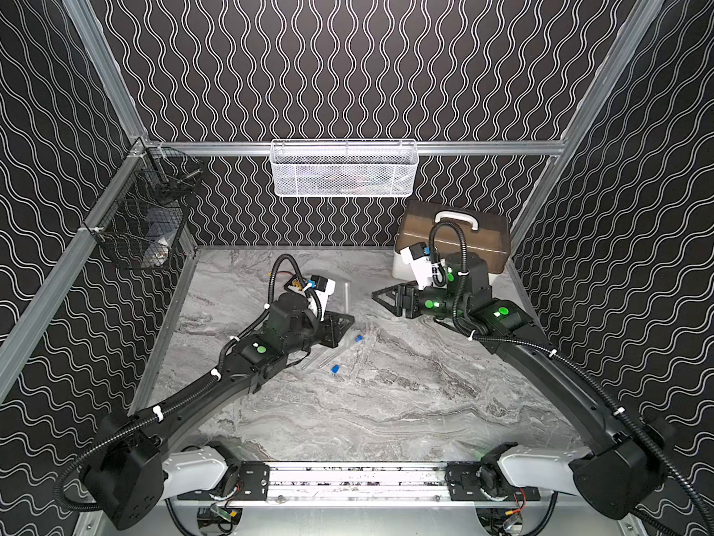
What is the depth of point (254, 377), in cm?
54.7
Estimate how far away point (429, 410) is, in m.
0.87
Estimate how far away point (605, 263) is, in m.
0.81
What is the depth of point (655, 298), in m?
0.68
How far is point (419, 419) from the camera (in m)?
0.85
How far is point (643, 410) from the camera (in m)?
0.70
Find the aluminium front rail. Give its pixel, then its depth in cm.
(288, 484), 77.2 cm
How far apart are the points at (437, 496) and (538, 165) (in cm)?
95.5
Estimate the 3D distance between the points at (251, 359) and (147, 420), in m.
0.17
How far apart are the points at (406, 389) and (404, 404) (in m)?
0.04
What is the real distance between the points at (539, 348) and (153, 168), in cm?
104.0
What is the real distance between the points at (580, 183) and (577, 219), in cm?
9.9
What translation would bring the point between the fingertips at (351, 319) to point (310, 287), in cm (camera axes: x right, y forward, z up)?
-8.9, -9.8, 7.4
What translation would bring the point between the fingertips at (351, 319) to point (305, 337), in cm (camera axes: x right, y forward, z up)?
-9.7, -11.4, -2.5
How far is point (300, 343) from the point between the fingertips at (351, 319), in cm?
16.5
